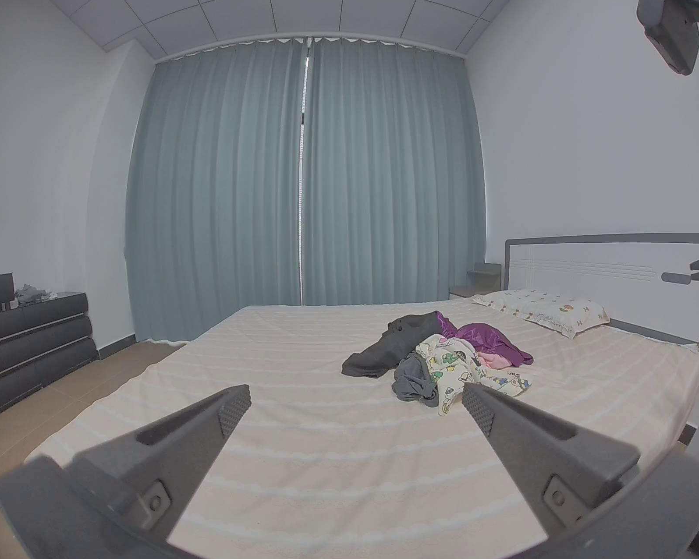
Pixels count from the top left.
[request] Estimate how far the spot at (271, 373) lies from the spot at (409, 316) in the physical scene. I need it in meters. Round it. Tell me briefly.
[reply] Somewhere around 0.5m.
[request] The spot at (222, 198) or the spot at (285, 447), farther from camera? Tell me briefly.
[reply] Farther: the spot at (222, 198)
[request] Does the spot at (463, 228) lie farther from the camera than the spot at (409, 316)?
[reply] yep
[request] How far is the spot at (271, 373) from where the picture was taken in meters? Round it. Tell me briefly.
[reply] 0.6m or so.
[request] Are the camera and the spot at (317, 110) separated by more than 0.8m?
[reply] yep
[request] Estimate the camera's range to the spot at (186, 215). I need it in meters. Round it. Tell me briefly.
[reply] Maybe 1.6m.
